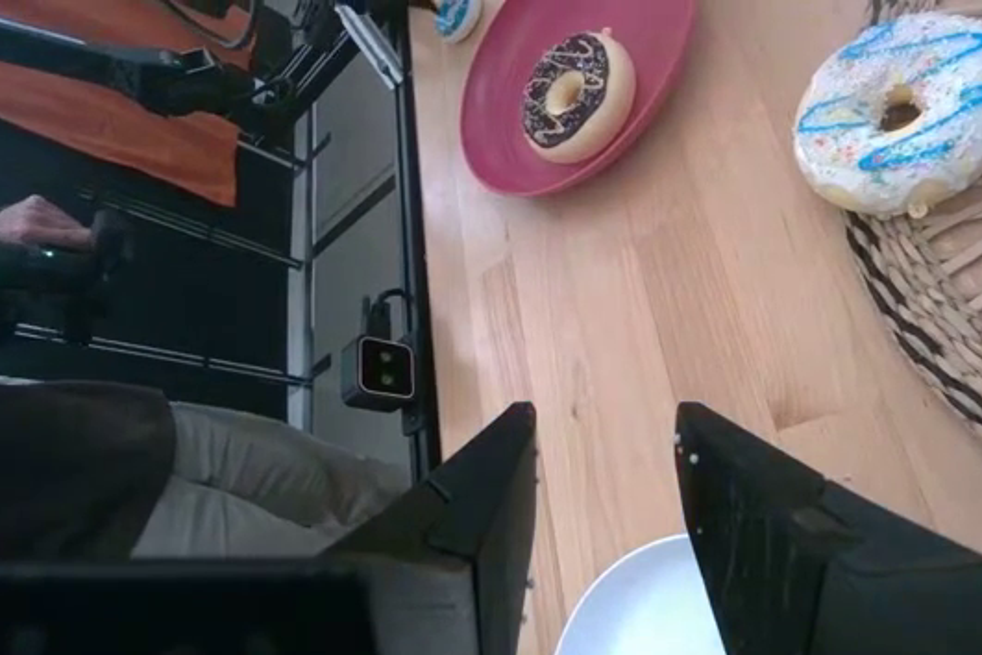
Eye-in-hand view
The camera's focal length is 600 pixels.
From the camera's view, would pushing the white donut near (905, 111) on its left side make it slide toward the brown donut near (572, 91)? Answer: No.
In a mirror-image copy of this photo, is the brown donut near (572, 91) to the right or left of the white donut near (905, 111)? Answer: Right.
